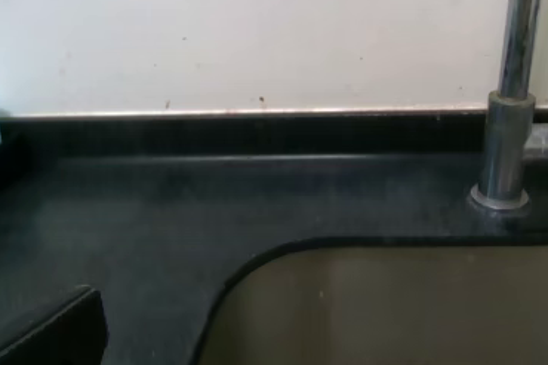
Question: Report the depth value at the tall faucet at x=511, y=76.
(A) 7in (B) 33in (C) 3in (D) 15in
Answer: D

Question: To grab the tall faucet at x=511, y=76, do I steer left or right?
(A) right (B) left
Answer: A

